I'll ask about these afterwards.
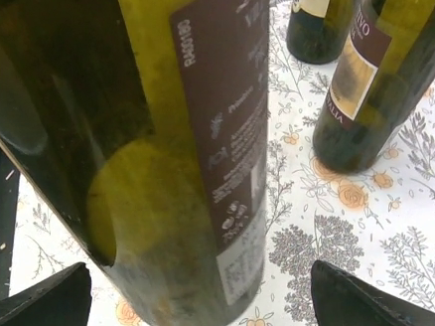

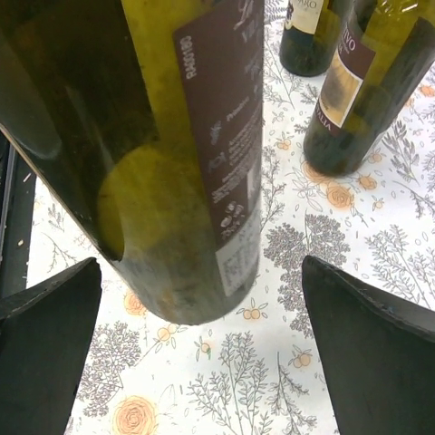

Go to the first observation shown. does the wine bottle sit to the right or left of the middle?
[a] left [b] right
b
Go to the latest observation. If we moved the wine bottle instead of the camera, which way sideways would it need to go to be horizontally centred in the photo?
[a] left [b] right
a
